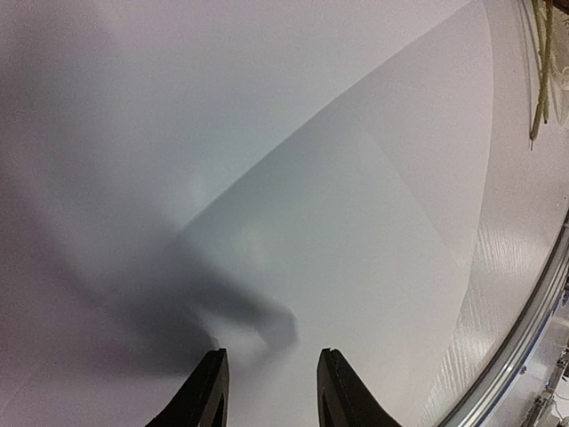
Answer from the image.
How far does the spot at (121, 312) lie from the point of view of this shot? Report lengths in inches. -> Roughly 3in from the viewpoint.
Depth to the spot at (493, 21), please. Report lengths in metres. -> The camera is 0.14m from the spot at (493, 21).
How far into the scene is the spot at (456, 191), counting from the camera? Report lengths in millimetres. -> The spot at (456, 191) sits about 137mm away.
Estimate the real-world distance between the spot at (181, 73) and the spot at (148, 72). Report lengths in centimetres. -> 1cm or so.
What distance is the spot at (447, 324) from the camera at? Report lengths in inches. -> Estimated at 6in.
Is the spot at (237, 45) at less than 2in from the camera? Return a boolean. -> False
